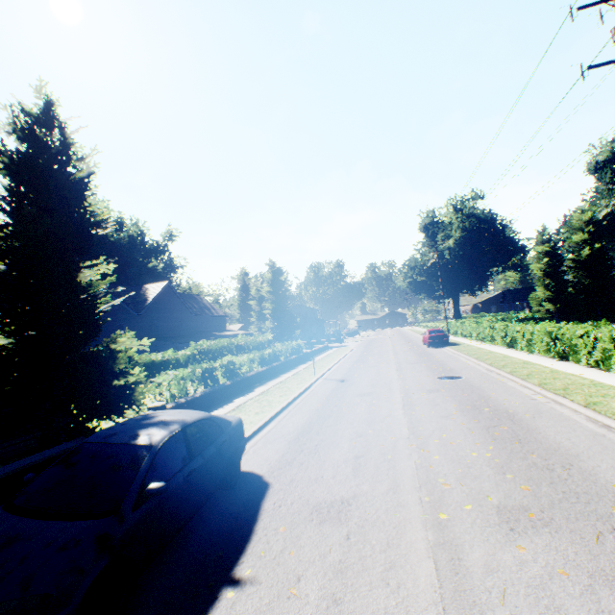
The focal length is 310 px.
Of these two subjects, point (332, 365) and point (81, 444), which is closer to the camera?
point (81, 444)

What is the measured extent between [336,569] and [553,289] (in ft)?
144

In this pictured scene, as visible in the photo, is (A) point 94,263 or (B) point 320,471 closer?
(B) point 320,471

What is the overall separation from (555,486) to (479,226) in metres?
55.7

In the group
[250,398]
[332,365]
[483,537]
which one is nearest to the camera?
[483,537]

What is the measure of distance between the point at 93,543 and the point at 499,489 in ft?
18.6

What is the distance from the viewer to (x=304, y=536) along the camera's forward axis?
4.38 meters

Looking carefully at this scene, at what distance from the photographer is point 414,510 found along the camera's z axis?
4688 millimetres

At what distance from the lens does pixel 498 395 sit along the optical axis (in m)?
10.4

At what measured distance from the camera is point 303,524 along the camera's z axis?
184 inches

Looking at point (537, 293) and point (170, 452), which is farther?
point (537, 293)

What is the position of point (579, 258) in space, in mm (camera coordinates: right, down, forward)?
(32503, -5790, 36688)

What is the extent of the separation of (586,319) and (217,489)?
48.5 metres

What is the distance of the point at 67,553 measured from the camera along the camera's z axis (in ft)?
10.1

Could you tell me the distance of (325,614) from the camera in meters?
3.16

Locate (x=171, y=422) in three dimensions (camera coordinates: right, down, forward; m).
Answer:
(-2.30, 1.94, 5.20)

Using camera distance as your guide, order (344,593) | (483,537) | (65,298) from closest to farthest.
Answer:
1. (344,593)
2. (483,537)
3. (65,298)

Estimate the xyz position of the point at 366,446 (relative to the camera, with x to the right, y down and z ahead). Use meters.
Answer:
(1.41, 3.31, 7.34)

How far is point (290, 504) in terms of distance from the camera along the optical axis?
5.23 metres

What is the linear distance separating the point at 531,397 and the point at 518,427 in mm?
3073

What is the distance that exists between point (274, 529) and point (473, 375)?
1255 cm

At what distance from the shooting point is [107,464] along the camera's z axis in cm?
417

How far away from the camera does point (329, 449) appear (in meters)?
7.43
